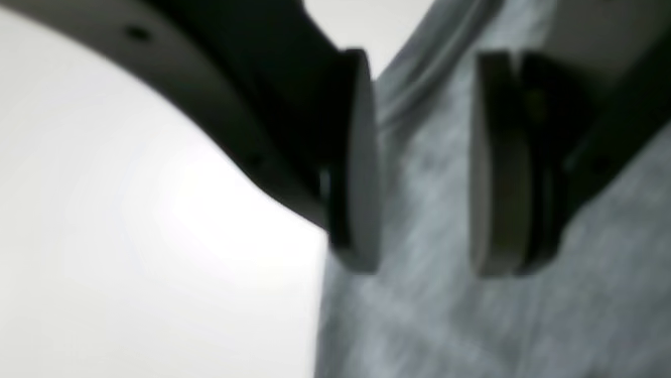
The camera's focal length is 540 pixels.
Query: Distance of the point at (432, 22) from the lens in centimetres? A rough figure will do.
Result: About 21 centimeters.
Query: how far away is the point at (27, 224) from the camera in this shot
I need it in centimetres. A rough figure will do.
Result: About 35 centimeters.
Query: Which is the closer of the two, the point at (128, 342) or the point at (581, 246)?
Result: The point at (581, 246).
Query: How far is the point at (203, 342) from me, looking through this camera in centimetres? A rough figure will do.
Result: About 28 centimeters.
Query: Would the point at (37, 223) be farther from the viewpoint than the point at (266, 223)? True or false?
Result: True.
